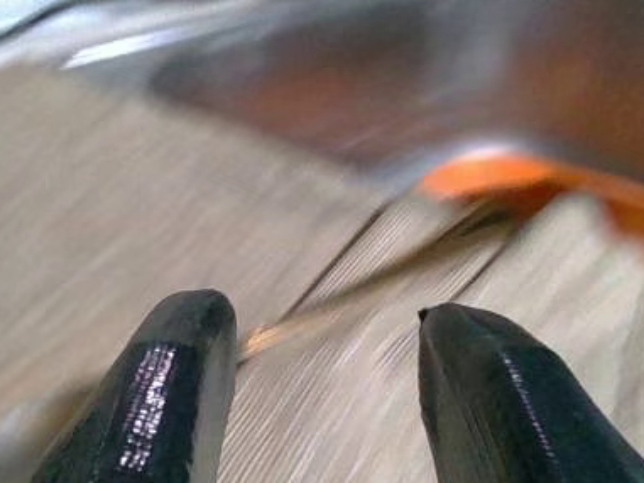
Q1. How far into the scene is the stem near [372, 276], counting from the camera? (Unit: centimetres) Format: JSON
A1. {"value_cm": 22.5}

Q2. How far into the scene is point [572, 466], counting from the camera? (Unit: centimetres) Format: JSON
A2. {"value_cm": 6.4}

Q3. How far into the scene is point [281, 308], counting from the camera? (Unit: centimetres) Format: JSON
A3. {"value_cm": 21.3}

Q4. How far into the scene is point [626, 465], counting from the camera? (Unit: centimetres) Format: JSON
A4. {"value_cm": 6.6}

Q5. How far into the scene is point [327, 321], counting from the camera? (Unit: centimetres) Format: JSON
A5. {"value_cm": 20.7}

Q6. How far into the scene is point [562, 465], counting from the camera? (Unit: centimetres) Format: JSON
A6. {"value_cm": 6.4}

